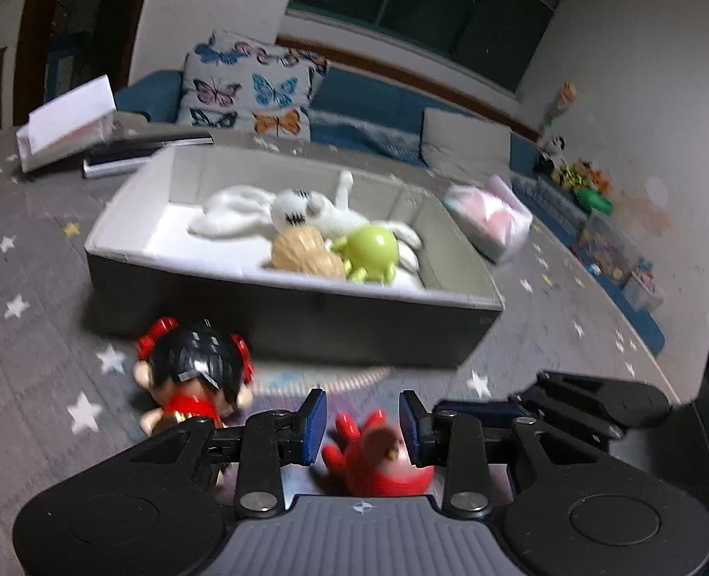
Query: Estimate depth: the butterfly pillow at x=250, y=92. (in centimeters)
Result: Estimated at 136.6 centimeters.
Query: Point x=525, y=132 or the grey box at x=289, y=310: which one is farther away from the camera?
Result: point x=525, y=132
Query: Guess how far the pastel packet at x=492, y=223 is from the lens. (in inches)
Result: It's about 17.8 inches away.
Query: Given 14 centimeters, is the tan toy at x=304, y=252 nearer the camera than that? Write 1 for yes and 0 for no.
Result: 0
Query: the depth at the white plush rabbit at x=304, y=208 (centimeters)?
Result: 31.6 centimeters or so.
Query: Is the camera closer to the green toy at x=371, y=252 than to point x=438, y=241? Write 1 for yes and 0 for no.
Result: 1
